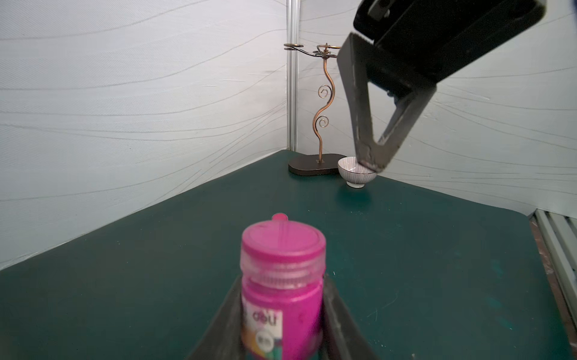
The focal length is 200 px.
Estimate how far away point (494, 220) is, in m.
0.439
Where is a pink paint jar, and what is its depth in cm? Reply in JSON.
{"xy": [283, 246], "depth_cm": 7.3}
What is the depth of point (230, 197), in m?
0.534
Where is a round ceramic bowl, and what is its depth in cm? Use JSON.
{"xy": [357, 174], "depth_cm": 53.0}
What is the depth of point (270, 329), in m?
0.069
